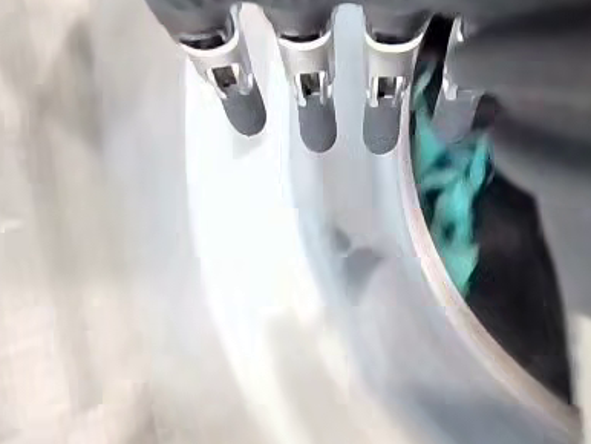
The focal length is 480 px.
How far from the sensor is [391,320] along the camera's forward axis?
0.20m

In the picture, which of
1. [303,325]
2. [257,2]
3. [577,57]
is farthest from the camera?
[303,325]

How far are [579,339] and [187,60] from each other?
0.645ft

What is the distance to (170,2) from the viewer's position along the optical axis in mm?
90

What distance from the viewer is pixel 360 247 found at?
0.680ft

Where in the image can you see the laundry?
[458, 218]

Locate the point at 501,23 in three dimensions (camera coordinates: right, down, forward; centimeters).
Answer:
(2.7, -2.6, 5.9)

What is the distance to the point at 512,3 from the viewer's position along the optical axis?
57 mm

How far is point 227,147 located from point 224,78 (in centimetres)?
6.9

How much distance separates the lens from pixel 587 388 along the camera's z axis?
74mm

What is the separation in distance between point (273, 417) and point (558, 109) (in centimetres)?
18.1

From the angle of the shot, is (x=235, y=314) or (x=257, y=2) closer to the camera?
(x=257, y=2)

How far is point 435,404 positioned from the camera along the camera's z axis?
0.631ft

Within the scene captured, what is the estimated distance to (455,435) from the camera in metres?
0.18

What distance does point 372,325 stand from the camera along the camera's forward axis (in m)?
0.20

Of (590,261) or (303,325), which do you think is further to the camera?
(303,325)

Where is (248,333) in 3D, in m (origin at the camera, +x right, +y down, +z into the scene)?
(-0.019, 0.047, 0.210)
